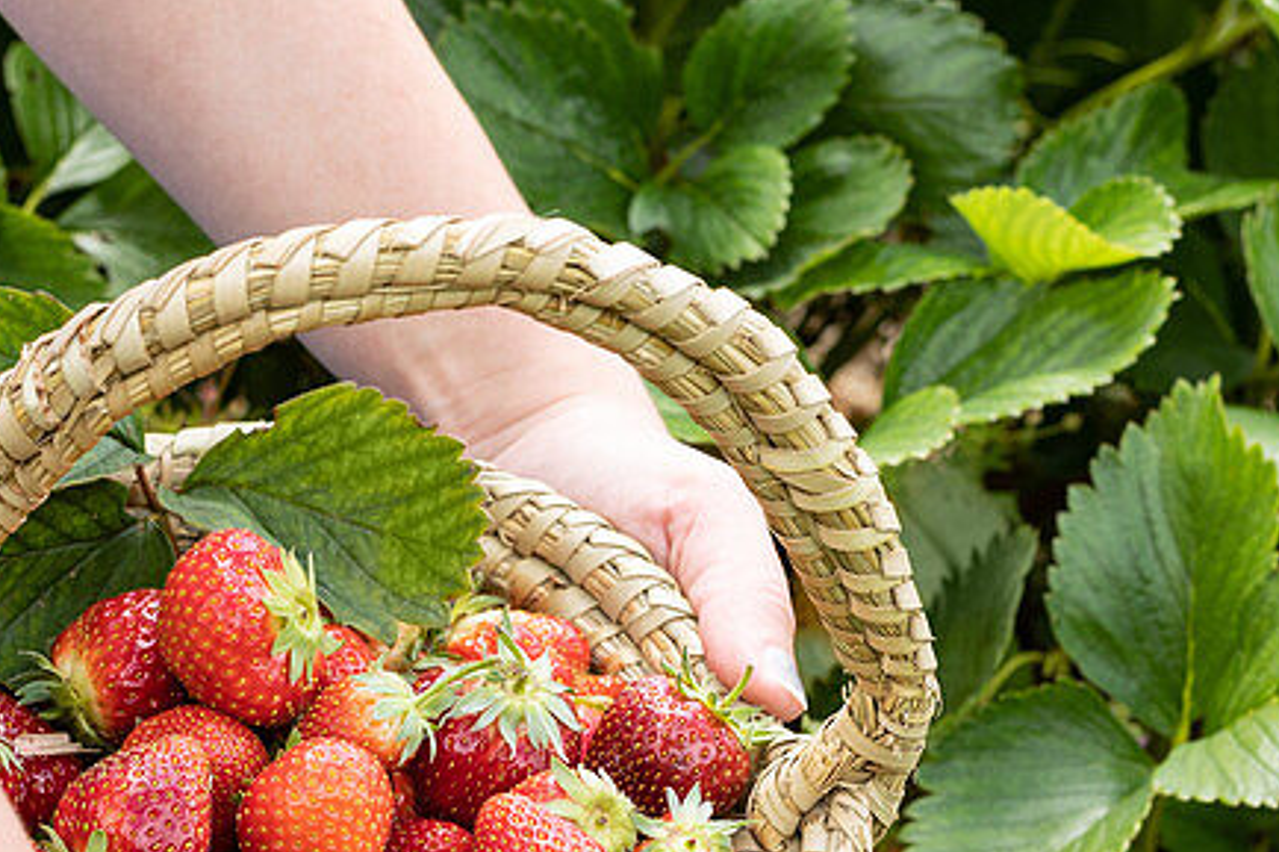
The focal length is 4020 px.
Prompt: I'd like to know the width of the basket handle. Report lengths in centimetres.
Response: 20.5

